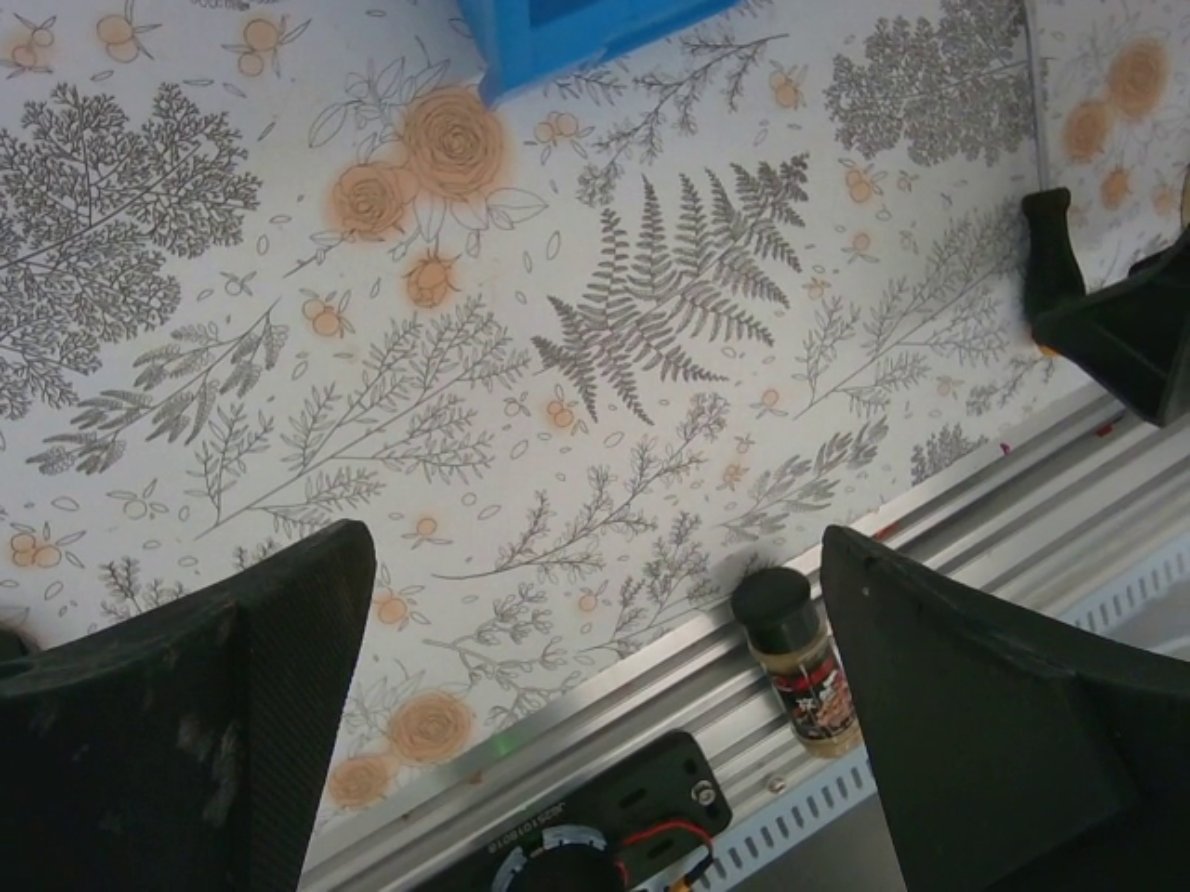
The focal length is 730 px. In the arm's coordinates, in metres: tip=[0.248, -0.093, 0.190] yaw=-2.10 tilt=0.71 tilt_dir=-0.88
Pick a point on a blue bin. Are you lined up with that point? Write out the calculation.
Blue bin: at (530, 41)
Spot straight below the gripper: (480, 408)
Gap right in the picture: about 0.012 m
Gap up in the picture: about 0.130 m
Picture right, in the arm's axes = (cos(yaw), sin(yaw)) = (cos(-2.10), sin(-2.10)) = (-0.505, -0.863)
Picture up, in the arm's axes = (-sin(yaw), cos(yaw)) = (0.863, -0.505)
Move = gap right * picture right + gap up * picture up = 0.012 * (-0.505, -0.863) + 0.130 * (0.863, -0.505) = (0.106, -0.076) m
New position = tip + move = (0.248, -0.093) + (0.106, -0.076) = (0.354, -0.169) m
Length of the move = sqrt(0.106^2 + (-0.076)^2) = 0.130 m
Lined up (within 0.02 m)? 0.130 >= 0.02, so no
